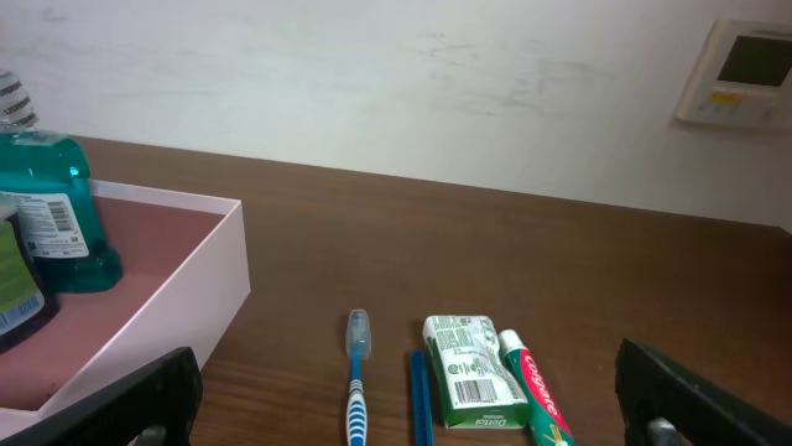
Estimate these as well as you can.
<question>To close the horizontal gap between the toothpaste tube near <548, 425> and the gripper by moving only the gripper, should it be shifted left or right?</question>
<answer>Right.</answer>
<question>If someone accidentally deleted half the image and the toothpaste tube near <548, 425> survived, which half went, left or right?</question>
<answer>Left.</answer>
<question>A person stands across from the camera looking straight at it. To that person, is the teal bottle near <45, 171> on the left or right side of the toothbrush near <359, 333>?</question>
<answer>Right.</answer>
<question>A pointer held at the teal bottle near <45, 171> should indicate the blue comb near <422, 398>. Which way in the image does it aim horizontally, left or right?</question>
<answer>Right.</answer>
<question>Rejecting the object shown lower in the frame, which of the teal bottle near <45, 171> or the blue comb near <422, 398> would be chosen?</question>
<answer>The teal bottle.</answer>
